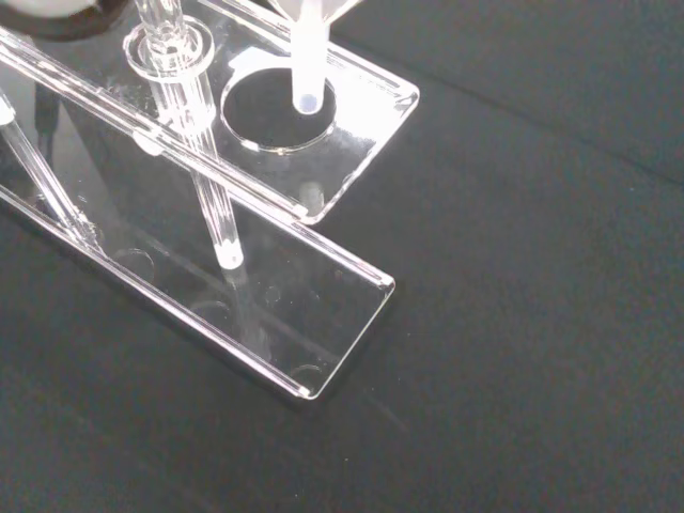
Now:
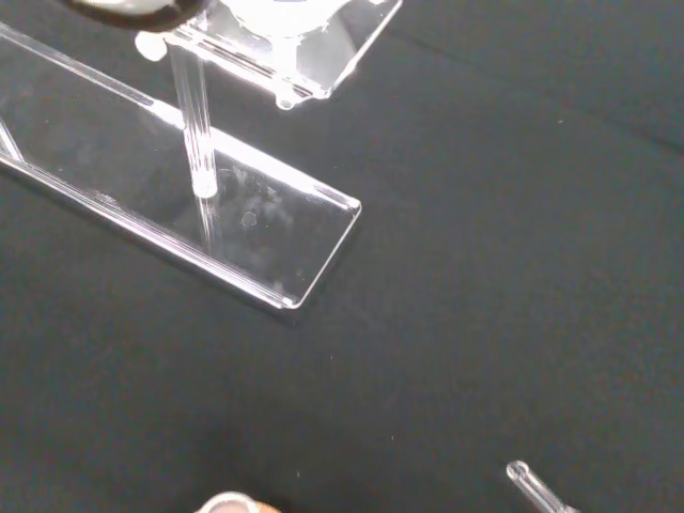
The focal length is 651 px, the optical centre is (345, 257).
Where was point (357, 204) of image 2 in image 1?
[390, 281]
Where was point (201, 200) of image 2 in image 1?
[225, 271]
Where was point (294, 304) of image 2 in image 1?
[311, 395]
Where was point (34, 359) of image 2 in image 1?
[44, 439]
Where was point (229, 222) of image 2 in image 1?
[251, 298]
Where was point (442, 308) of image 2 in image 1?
[475, 408]
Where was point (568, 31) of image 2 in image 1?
[650, 82]
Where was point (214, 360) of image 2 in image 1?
[221, 453]
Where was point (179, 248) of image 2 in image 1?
[198, 324]
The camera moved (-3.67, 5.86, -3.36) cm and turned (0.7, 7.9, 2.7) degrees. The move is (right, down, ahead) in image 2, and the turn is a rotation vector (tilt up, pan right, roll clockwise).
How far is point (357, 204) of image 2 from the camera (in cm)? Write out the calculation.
Match in image 1: (390, 281)
Lens distortion: small
Corrected for the turn = (390, 281) rotated by (-0.7, -7.9, -2.7) degrees = (301, 289)
Disparity in y = 289 - 204 = 85 px
Pixels from centre = 289 - 257 = 32 px
Depth = (focal length × move down - pixels from centre × move ahead) / disparity = (651 × 5.86 - 32 × (-3.36)) / 85 = (3814.86 - (-107.52)) / 85 = 3922.38 / 85 = 46.1 cm
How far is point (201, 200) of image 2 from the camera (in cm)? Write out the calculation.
Match in image 1: (225, 271)
Lens distortion: small
Corrected for the turn = (225, 271) rotated by (-0.7, -7.9, -2.7) degrees = (130, 288)
Disparity in y = 288 - 200 = 88 px
Pixels from centre = 288 - 257 = 31 px
Depth = (focal length × move down - pixels from centre × move ahead) / disparity = (651 × 5.86 - 31 × (-3.36)) / 88 = (3814.86 - (-104.16)) / 88 = 3919.02 / 88 = 44.5 cm
